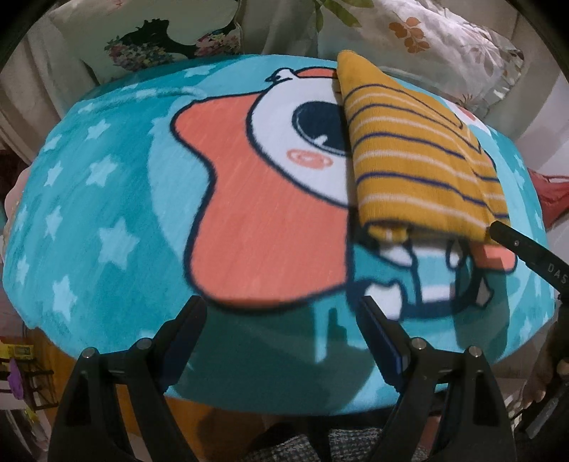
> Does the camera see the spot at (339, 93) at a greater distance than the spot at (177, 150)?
Yep
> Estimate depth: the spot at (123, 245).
6.7 inches
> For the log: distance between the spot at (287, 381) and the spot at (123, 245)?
7.5 inches
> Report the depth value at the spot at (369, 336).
3.6 inches
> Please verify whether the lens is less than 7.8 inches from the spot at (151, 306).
Yep
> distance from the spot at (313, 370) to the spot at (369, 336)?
3.1 inches
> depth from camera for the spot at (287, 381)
5.5 inches
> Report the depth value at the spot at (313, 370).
5.7 inches
